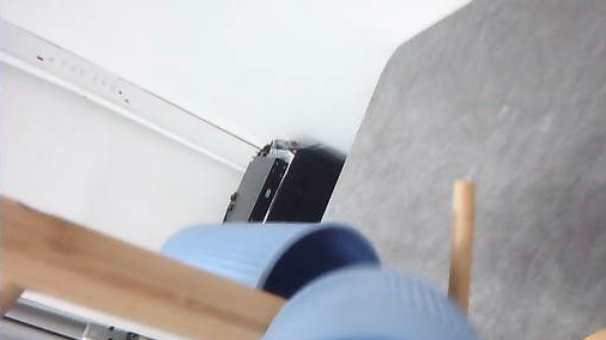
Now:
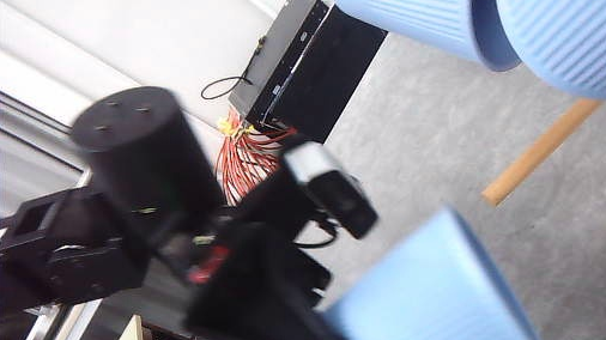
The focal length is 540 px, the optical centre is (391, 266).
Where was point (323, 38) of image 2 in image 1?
[287, 191]
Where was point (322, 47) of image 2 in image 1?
[287, 199]
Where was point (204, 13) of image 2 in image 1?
[178, 180]
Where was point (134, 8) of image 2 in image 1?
[111, 188]
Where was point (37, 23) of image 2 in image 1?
hidden
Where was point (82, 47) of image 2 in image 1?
hidden
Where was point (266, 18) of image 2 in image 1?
[237, 173]
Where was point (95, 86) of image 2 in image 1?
hidden
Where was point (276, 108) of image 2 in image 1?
hidden
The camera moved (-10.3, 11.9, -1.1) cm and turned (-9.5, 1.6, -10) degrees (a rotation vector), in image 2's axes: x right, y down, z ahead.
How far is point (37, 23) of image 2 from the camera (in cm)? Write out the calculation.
Match in image 1: hidden, so can't triangulate
Estimated depth ≈ 195.7 cm
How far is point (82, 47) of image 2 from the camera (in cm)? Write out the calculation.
Match in image 1: hidden, so can't triangulate
Estimated depth ≈ 203.9 cm
